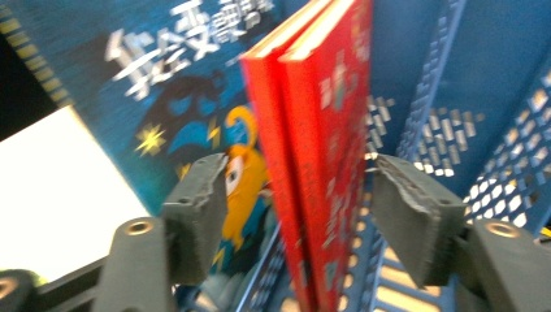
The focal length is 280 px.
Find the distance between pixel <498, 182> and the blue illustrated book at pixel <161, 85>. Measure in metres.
About 0.278 metres apart.

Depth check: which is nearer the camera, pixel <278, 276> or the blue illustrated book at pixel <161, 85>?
It's the blue illustrated book at pixel <161, 85>.

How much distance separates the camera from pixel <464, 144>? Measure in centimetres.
28.9 centimetres or so.

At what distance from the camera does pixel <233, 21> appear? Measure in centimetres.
21.1 centimetres, roughly.

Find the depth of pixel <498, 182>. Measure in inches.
The depth is 9.5 inches.

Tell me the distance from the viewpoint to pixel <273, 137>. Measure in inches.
It's 5.0 inches away.

